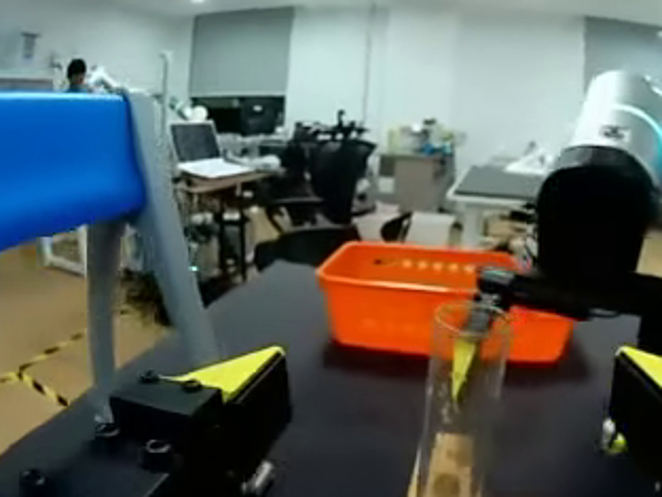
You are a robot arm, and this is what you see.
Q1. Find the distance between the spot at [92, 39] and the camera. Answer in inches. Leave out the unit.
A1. 166.2

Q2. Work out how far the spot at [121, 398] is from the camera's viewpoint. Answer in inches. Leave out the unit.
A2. 3.4

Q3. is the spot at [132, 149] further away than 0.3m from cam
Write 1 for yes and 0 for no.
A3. 0

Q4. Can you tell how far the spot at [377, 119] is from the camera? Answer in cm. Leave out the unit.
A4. 520.2

